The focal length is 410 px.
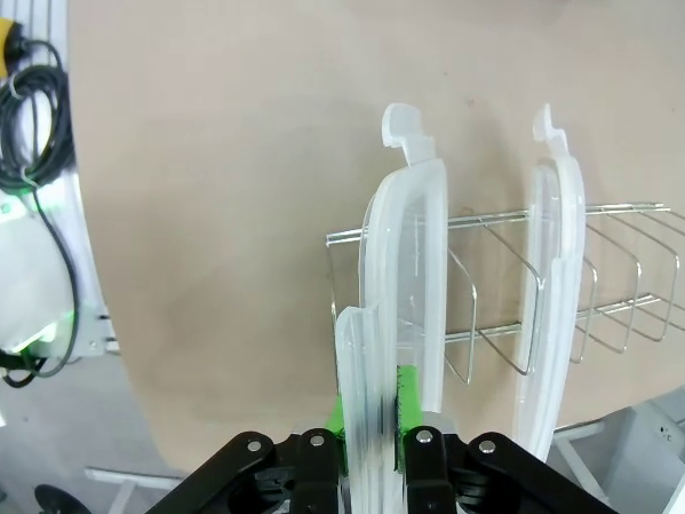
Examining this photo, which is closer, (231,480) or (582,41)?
(231,480)

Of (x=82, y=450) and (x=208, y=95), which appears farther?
(x=82, y=450)

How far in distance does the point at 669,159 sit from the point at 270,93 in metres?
0.34

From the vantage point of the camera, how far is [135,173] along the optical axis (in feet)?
0.90

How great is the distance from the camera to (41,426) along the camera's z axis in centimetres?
137.9

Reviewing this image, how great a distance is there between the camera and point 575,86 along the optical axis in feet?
0.87

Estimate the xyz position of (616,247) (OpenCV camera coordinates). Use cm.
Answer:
(23.5, -0.9, 30.0)

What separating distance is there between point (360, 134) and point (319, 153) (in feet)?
0.10

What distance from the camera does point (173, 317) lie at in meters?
0.30

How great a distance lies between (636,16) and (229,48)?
334 millimetres

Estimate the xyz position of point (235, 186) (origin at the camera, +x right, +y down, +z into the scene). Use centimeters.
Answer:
(-7.5, -4.9, 27.9)

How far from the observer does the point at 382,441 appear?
0.13m

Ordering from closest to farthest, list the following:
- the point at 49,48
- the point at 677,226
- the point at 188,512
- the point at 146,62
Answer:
the point at 188,512 → the point at 146,62 → the point at 677,226 → the point at 49,48

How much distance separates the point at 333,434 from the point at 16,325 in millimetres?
402

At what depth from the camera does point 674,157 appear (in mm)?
280

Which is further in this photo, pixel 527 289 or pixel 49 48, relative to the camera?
pixel 49 48

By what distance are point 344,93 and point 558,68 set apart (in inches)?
6.46

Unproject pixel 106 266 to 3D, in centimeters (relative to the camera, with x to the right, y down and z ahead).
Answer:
(-18.6, 0.6, 29.1)

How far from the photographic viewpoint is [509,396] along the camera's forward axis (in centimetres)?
33.2

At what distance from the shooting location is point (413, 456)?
91mm

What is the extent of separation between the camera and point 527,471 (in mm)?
82

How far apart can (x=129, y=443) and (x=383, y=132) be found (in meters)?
1.66

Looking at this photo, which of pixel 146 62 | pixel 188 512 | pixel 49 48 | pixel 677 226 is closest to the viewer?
pixel 188 512
